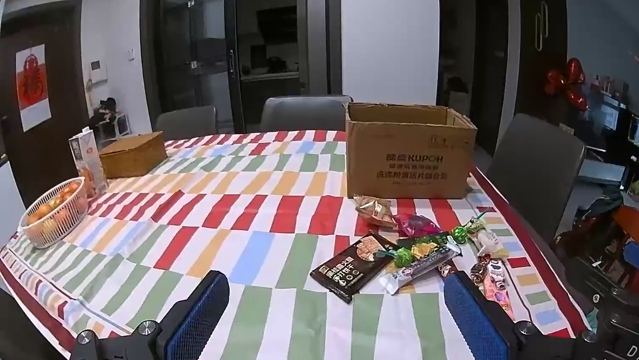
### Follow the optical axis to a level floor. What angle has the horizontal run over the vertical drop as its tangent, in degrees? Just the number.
64

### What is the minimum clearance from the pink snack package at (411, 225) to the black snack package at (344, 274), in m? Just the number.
0.020

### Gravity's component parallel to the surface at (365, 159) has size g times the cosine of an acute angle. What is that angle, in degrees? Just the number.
3

